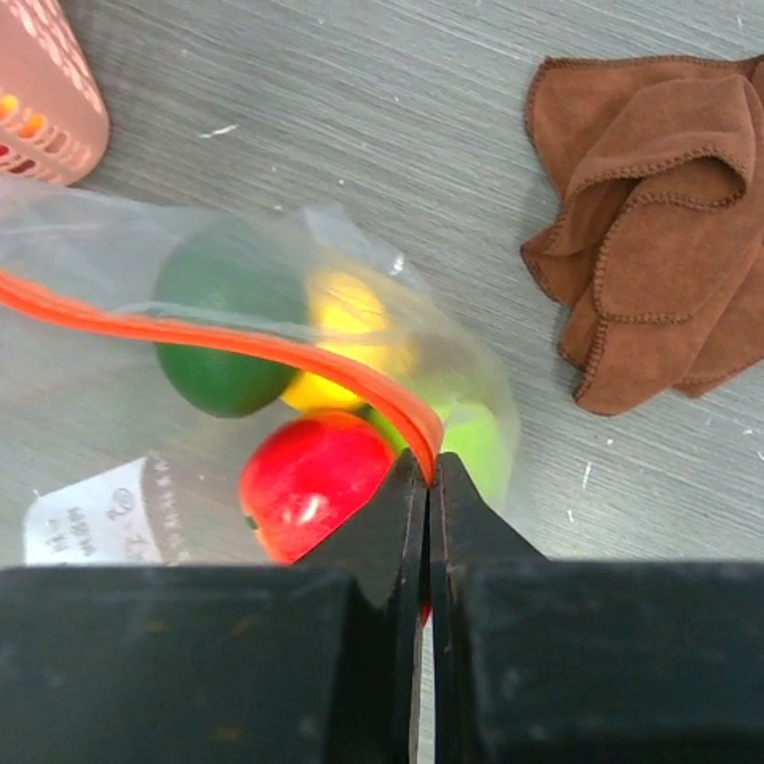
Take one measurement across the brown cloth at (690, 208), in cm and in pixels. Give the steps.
True span ≈ 20.9 cm
Endpoints: (684, 392), (696, 59)
Span in pixels = sqrt((696 - 684)^2 + (392 - 59)^2) = 333 px
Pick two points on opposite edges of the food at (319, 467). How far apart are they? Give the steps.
True span ≈ 6.8 cm
Endpoints: (252, 525), (371, 425)
Span in pixels = sqrt((371 - 252)^2 + (525 - 425)^2) = 155 px
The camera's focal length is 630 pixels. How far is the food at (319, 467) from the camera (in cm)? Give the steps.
Depth = focal length * true span / span in pixels = 630 * 6.8 / 155 = 27.6 cm
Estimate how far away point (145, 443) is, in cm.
37.8
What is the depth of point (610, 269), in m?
0.343
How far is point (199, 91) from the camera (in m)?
0.389
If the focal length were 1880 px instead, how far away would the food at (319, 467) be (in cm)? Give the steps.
Depth = focal length * true span / span in pixels = 1880 * 6.8 / 155 = 82.5 cm
